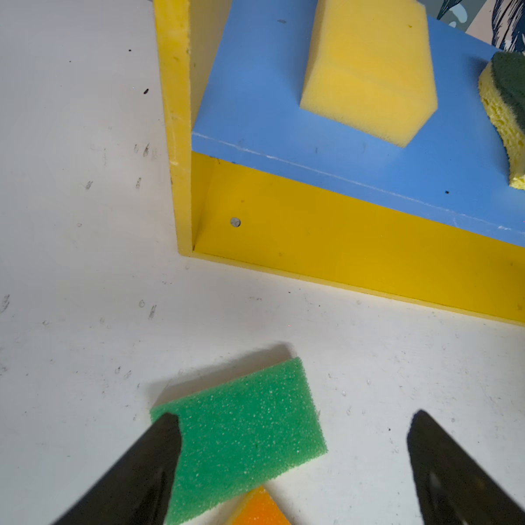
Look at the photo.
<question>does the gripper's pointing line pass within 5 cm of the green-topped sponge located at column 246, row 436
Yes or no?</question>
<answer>No.</answer>
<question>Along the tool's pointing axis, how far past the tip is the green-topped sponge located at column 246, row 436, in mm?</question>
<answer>75 mm.</answer>
